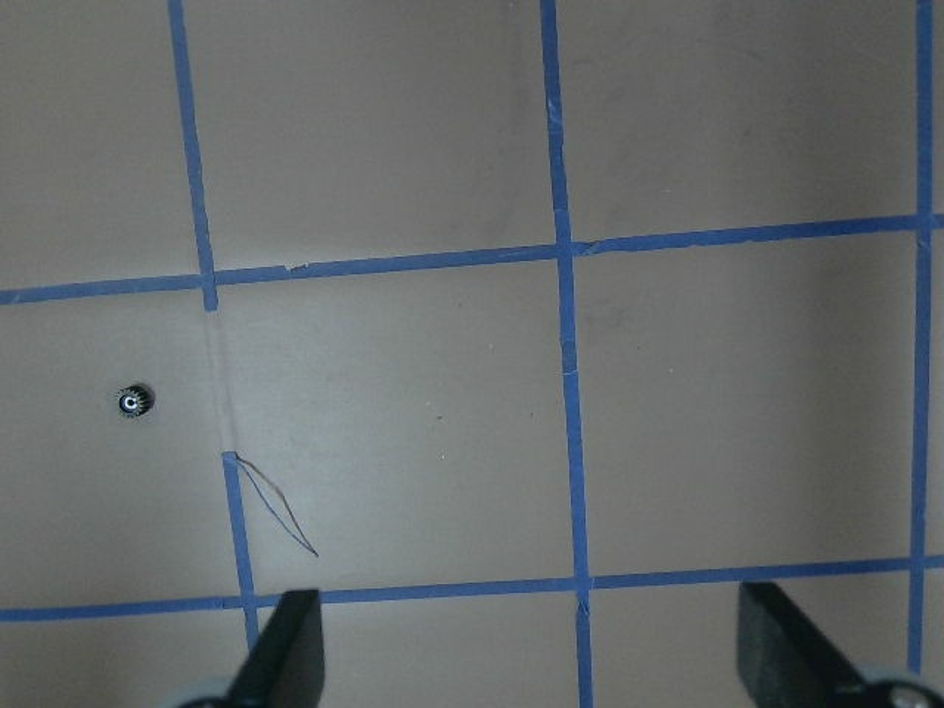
Prompt: how far is the small dark toothed bearing gear off the gripper centerline, left or right? Tell me briefly.
Response: 25.3 cm left or so.

Prompt: How far is it, along the gripper's heading, from the fingertips to the small dark toothed bearing gear? Tell me briefly.
Response: That'd be 32.6 cm.

